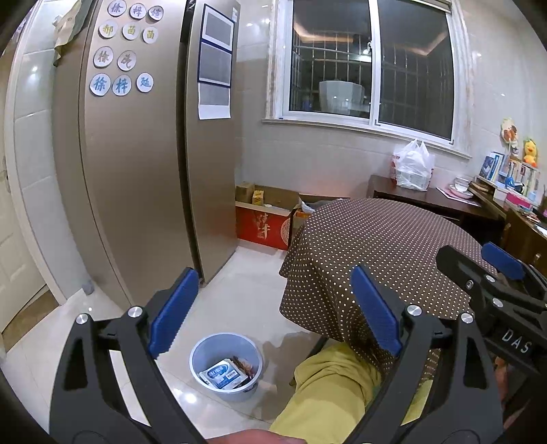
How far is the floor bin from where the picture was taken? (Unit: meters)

0.607

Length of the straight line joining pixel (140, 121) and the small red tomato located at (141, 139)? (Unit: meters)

not visible

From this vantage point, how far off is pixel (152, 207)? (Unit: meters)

0.736

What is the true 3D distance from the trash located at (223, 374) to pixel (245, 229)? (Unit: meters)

1.140

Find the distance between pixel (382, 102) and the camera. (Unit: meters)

1.240

